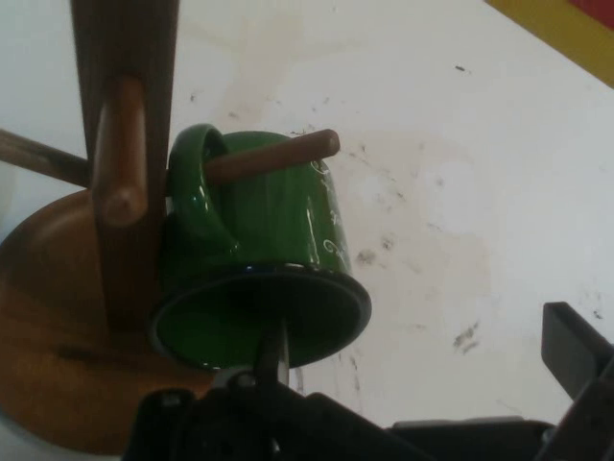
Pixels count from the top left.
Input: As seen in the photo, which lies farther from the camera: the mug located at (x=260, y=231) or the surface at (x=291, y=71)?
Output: The surface at (x=291, y=71)
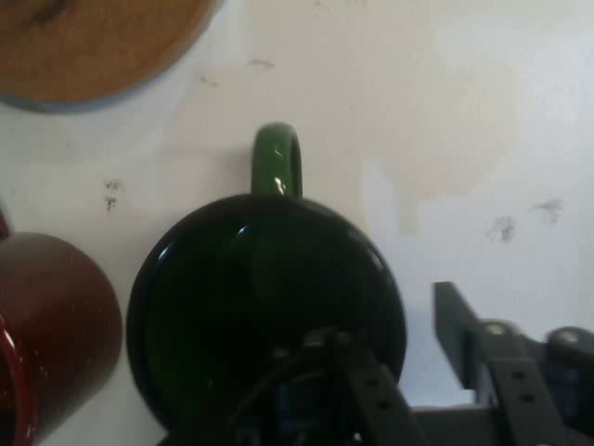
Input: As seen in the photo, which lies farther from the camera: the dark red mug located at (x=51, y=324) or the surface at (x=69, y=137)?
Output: The surface at (x=69, y=137)
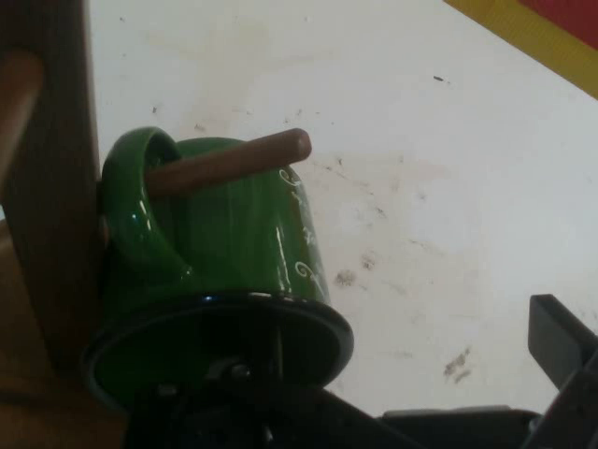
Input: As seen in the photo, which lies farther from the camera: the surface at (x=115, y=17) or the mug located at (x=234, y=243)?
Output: The surface at (x=115, y=17)
